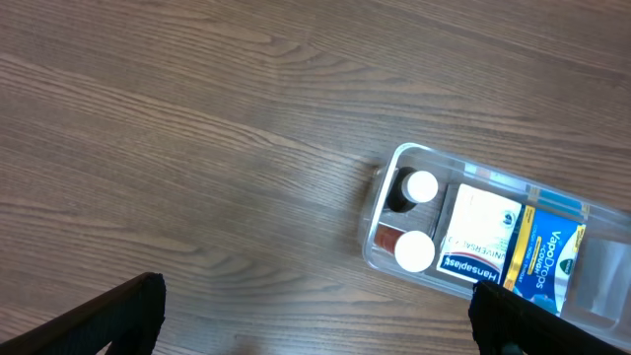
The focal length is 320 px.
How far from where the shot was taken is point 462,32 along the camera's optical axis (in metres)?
0.437

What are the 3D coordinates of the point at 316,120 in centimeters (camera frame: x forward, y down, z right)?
(41.3, -7.4, 0.0)

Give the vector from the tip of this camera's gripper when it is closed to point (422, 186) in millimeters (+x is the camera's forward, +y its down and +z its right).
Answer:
(204, -26, 99)

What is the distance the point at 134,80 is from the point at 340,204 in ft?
0.992

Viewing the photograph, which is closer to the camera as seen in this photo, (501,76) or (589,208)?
(589,208)

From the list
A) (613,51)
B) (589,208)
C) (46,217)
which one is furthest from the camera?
(613,51)

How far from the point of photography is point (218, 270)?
15.48 inches

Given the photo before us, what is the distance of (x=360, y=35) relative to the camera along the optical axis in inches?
16.72

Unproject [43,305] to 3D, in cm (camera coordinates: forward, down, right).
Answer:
(37.6, 15.0, -32.4)

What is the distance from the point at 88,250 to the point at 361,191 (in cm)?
34.2

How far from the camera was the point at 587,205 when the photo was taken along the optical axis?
0.331 metres

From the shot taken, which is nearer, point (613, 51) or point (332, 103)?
point (332, 103)

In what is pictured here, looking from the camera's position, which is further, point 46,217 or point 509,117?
point 509,117

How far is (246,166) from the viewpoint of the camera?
0.403 metres

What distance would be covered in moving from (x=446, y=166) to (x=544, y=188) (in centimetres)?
9.7

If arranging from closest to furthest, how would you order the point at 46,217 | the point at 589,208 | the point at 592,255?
the point at 589,208, the point at 46,217, the point at 592,255

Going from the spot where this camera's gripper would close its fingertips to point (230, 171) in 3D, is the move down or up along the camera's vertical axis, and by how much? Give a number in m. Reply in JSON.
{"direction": "up", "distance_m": 0.043}

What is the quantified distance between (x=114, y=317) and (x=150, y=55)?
41.2cm

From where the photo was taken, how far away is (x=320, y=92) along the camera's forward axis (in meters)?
0.416

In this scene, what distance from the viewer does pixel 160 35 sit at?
404mm

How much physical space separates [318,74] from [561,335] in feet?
1.294

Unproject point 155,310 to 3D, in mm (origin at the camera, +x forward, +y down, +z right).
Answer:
(91, 38, -46)

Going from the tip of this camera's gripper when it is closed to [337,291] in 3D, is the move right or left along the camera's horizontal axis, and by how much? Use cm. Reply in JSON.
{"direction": "right", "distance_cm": 2.7}

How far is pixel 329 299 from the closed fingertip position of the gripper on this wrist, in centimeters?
32.9

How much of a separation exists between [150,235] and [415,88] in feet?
1.269

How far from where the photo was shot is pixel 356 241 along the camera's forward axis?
0.408 metres

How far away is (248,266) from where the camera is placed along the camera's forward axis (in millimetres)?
396
